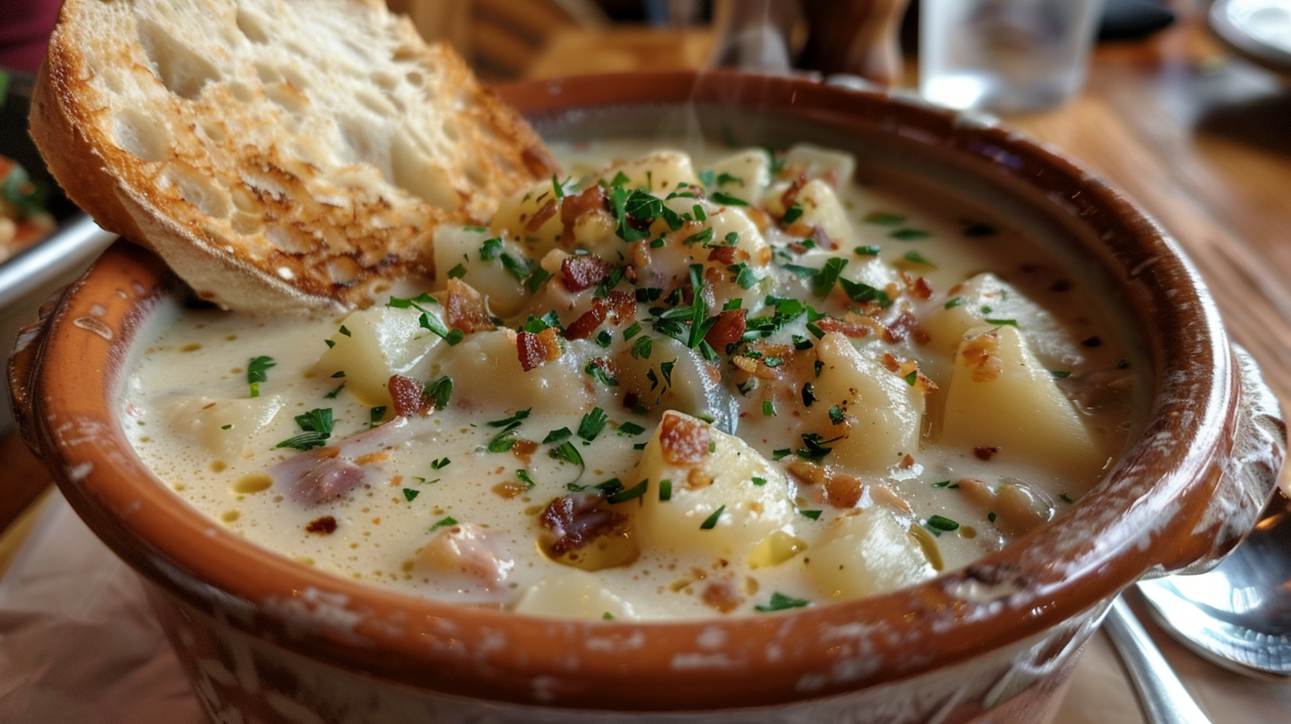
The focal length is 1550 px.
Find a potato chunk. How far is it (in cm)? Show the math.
Location: (708, 491)
Edge pixels: (637, 464), (793, 523)
Size in pixels = √((793 − 637)² + (523 − 464)²) = 167 px
Real size ≈ 1.9 cm
Distance from the camera = focal length × real size / size in pixels = 1550 × 1.9 / 167 = 17.6 cm
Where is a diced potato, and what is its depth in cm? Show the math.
Location: (1015, 407)
Edge pixels: (956, 354), (1092, 476)
Size in pixels = √((1092 − 956)² + (476 − 354)²) = 183 px
Real size ≈ 2.3 cm
Distance from the camera = focal length × real size / size in pixels = 1550 × 2.3 / 183 = 19.5 cm
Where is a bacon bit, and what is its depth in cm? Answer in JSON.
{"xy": [579, 523], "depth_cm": 17.7}
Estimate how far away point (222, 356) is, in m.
0.21
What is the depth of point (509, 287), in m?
0.21
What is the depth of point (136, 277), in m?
0.20
